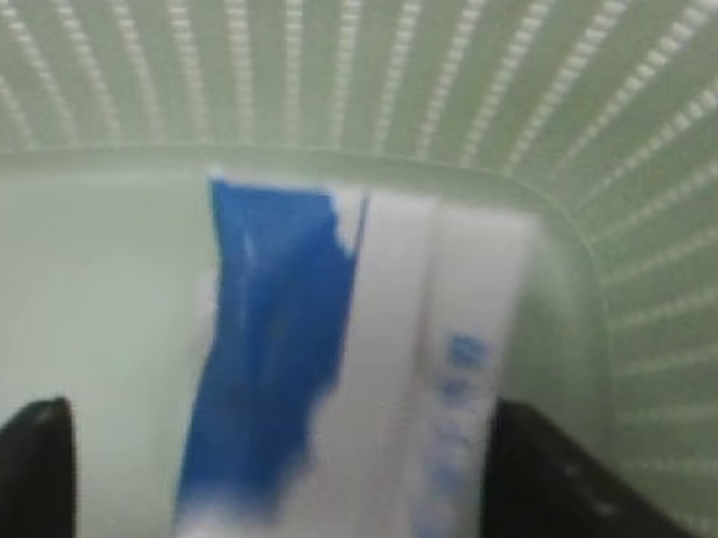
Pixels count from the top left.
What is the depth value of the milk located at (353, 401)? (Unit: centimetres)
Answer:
It's roughly 22.4 cm from the lens.
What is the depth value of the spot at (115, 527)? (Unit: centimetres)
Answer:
It's roughly 21.5 cm from the lens.
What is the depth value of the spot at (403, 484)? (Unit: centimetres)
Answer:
It's roughly 22.2 cm from the lens.
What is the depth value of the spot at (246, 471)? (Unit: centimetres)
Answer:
It's roughly 21.9 cm from the lens.
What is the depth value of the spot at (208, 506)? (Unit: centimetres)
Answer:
It's roughly 21.7 cm from the lens.
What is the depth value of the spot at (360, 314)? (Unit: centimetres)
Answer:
It's roughly 22.8 cm from the lens.
